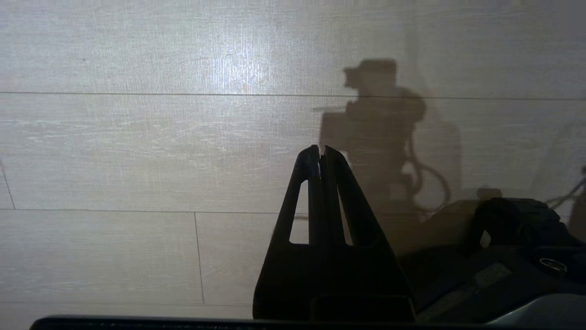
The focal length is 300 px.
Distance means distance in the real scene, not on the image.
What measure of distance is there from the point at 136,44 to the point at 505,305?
54.8cm

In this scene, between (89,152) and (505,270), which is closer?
(505,270)

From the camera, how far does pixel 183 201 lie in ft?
1.649

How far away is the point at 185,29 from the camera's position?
422 mm

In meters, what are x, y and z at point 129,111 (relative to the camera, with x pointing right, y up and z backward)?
(-0.255, 0.086, -0.457)

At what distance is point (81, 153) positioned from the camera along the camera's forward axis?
479 millimetres

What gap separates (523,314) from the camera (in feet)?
0.882

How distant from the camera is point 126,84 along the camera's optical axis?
0.446 metres

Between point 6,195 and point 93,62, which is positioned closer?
point 93,62

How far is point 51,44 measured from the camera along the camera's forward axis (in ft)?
1.410

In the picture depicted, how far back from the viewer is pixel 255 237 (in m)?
0.522

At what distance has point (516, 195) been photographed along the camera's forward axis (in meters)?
0.496

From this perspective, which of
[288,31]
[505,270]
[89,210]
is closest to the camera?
[505,270]

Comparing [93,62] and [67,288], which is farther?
[67,288]

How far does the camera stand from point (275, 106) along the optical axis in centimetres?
45.4

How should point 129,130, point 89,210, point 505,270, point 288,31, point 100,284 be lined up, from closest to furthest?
point 505,270
point 288,31
point 129,130
point 89,210
point 100,284

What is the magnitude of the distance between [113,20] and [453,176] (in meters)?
0.568

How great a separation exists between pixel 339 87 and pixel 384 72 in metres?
0.069

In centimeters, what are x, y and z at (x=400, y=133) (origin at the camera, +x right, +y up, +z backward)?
(16.7, 5.2, -46.7)

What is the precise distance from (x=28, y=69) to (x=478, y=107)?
68.1 cm

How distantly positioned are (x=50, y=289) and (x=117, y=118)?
37.9 cm

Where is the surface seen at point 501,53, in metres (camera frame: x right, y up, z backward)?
(0.302, 0.164, -0.430)

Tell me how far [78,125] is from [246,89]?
27.3 centimetres
